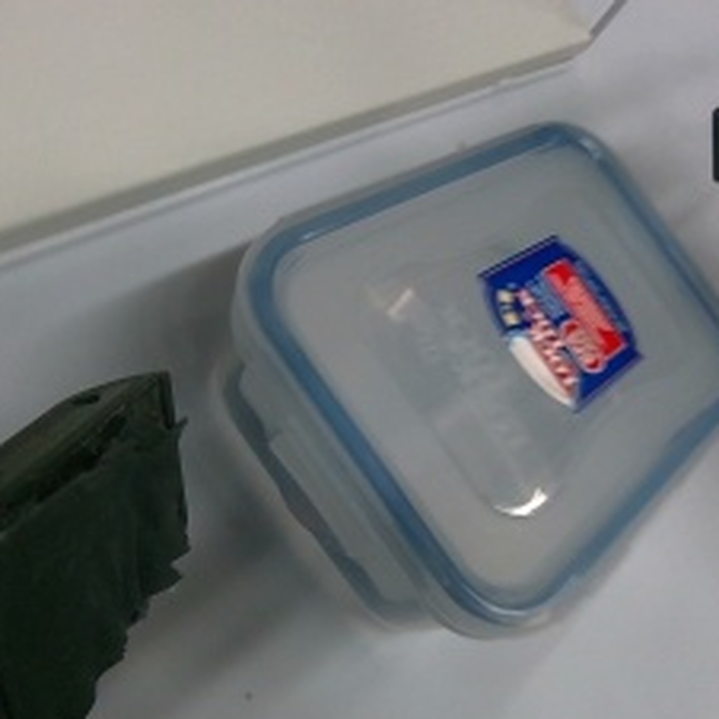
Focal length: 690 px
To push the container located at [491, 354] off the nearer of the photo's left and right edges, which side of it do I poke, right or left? left
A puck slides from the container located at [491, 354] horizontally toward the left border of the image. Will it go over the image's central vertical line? yes
